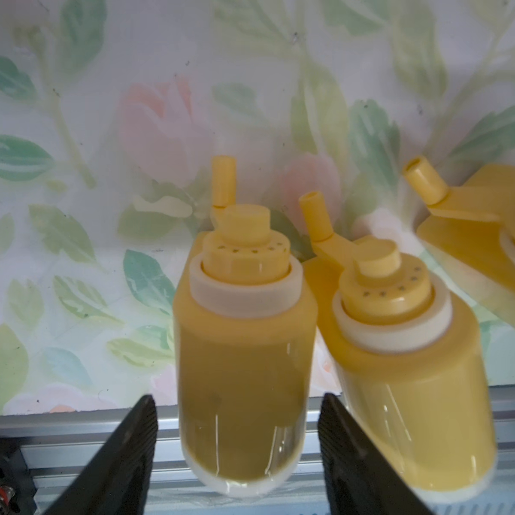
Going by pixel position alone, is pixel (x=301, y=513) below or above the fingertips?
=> Below
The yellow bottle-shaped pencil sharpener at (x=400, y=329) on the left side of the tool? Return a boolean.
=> False
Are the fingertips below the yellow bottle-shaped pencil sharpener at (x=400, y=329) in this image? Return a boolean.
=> True
